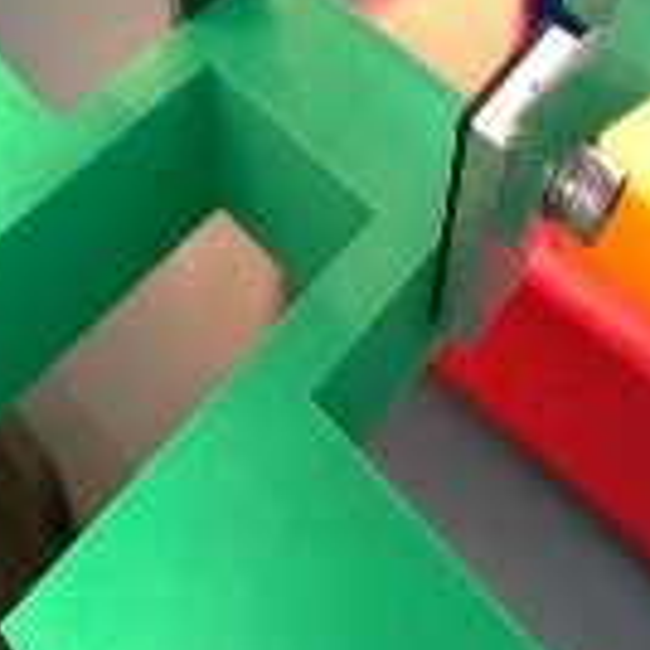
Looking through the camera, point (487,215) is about 11.7 cm away.
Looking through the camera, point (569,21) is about 21.0 cm away.
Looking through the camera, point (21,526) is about 21.4 cm away.
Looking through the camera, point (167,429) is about 24.4 cm away.
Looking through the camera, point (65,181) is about 13.5 cm away.
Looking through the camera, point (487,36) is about 27.7 cm away.
